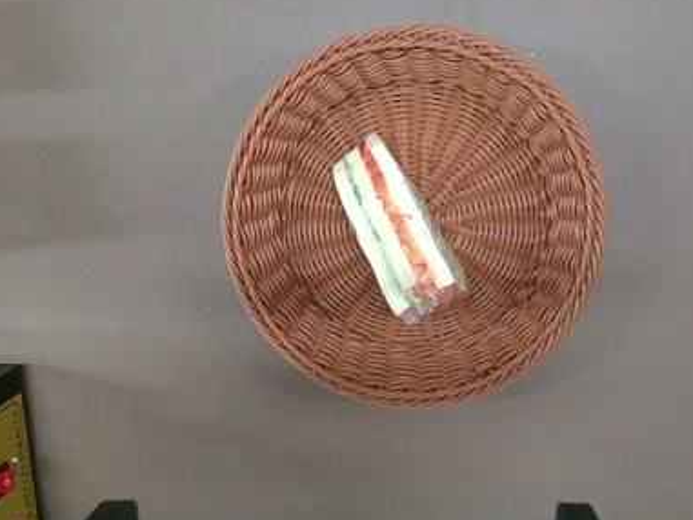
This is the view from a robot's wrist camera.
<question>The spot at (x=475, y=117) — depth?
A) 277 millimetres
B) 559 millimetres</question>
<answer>B</answer>
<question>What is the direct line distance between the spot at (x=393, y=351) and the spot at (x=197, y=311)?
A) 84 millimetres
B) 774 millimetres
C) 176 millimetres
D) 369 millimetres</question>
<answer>C</answer>
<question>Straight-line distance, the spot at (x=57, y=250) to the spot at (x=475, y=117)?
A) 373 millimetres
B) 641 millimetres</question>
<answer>A</answer>
